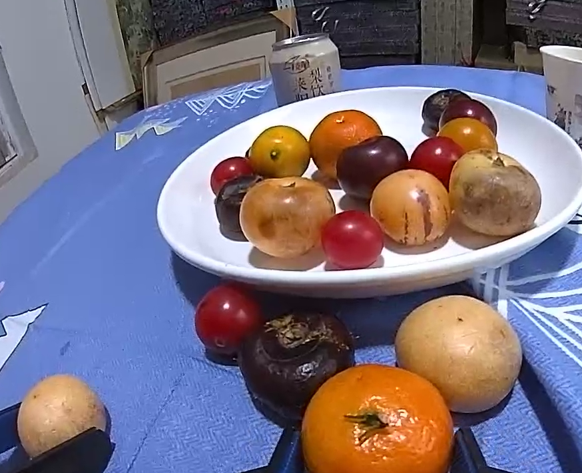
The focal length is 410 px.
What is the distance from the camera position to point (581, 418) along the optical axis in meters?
0.092

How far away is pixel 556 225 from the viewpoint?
0.141 m

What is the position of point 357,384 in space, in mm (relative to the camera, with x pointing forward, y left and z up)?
(105, -17, -40)

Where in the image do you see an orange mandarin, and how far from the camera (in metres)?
(377, 438), 0.090 metres

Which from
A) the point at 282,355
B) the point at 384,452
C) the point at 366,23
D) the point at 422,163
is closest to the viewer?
the point at 384,452

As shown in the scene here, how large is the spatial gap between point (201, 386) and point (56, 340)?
0.126m

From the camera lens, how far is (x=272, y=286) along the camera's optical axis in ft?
0.505

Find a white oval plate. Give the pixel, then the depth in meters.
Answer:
[191,226], 0.227 meters

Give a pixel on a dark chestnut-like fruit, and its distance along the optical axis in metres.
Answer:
(295, 360), 0.134 metres

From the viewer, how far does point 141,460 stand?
139 mm

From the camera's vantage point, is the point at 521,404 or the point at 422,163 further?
the point at 422,163

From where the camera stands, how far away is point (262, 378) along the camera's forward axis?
5.31 inches

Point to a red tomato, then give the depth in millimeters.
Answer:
[228, 316], 160 millimeters

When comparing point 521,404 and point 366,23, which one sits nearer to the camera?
point 521,404

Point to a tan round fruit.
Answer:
[59,410]

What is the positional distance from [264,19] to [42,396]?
1338 mm

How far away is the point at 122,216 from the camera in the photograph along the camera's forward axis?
335 mm

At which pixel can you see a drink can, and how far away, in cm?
[307,68], 34.8 cm

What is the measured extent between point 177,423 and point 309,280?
0.258ft

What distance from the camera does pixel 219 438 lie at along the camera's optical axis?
140mm

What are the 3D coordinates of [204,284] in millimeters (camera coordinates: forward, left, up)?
(220, 48, -25)

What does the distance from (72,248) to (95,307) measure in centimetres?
11.4

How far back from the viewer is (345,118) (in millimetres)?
244
